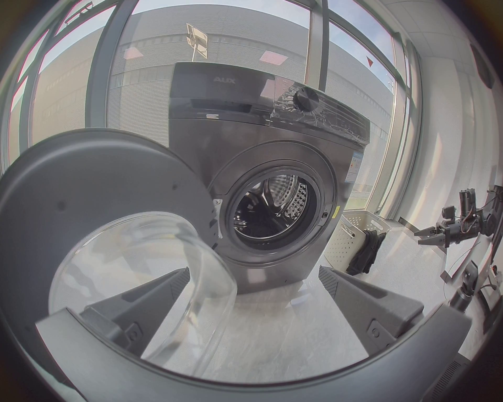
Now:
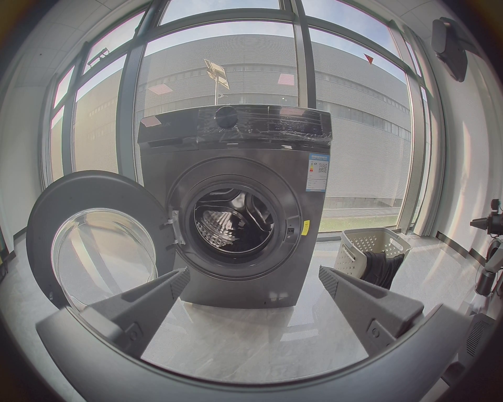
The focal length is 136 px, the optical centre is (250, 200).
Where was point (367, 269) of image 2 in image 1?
[365, 243]
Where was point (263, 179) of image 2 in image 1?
[319, 169]
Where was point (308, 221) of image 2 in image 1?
[339, 207]
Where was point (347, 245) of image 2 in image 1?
[346, 224]
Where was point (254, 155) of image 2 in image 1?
[320, 144]
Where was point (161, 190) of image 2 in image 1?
[203, 172]
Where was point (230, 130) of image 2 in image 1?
[308, 114]
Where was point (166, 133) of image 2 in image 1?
[228, 93]
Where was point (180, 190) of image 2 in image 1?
[232, 173]
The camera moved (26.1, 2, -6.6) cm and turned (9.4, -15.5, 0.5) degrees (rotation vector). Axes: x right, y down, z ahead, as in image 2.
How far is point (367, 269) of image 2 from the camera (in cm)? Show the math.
In image 1: (365, 243)
Lens distortion: too large to triangulate
Estimated depth ≈ 40.4 cm
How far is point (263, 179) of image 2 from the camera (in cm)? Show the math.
In image 1: (319, 169)
Lens distortion: too large to triangulate
Estimated depth ≈ 38.1 cm
